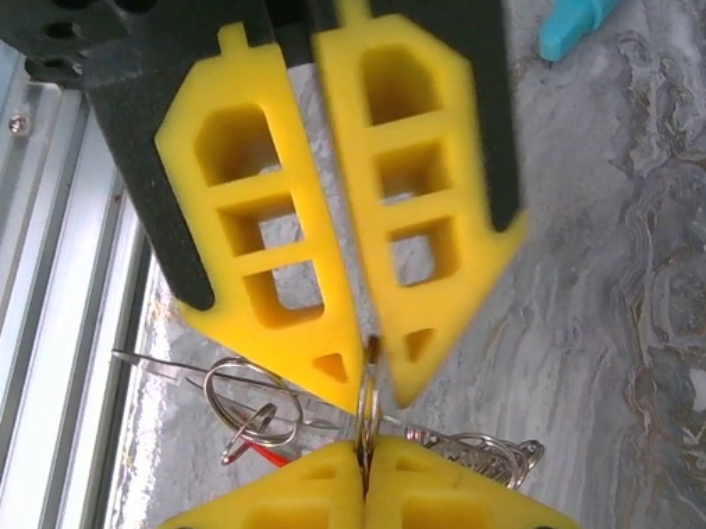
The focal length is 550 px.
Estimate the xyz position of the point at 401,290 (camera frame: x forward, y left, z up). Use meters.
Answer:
(0.084, -0.008, -0.004)

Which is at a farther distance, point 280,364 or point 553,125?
point 553,125

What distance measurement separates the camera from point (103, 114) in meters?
0.072

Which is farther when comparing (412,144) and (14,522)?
(14,522)

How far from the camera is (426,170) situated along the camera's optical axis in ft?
0.289

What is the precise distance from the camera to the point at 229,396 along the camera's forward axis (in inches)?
10.52

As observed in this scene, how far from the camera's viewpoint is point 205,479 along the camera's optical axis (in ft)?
0.840

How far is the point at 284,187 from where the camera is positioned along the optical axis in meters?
0.077

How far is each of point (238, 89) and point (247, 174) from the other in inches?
1.01

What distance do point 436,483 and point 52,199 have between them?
29.1 cm

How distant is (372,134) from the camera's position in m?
0.076

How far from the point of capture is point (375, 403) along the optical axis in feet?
0.294

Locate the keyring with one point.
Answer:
[366,400]

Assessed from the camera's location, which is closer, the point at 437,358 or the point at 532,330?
the point at 437,358

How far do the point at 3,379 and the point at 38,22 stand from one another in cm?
24.1

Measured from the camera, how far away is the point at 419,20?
0.072 m

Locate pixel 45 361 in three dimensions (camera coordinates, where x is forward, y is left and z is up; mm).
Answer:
(271, 154, -48)

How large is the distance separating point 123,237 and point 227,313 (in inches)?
9.27
